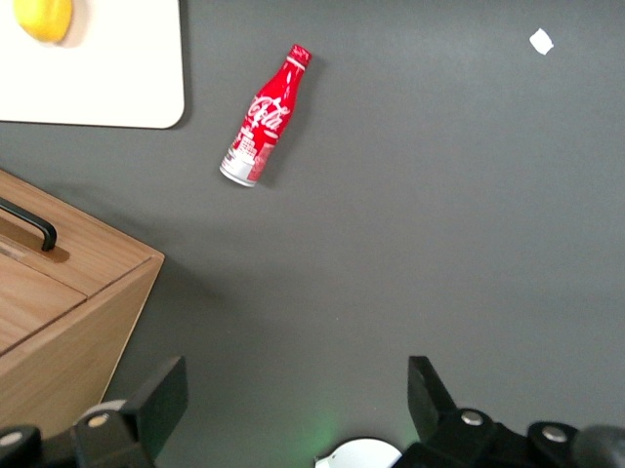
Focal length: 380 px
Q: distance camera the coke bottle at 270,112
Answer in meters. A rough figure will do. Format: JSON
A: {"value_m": 0.46}
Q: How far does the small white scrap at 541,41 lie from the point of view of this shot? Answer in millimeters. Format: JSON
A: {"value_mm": 476}
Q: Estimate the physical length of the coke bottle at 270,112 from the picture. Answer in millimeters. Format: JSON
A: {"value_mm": 186}
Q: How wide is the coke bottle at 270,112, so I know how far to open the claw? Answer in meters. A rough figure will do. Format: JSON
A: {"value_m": 0.05}
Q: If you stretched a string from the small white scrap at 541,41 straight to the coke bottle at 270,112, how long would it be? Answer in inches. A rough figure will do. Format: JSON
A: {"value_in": 14}
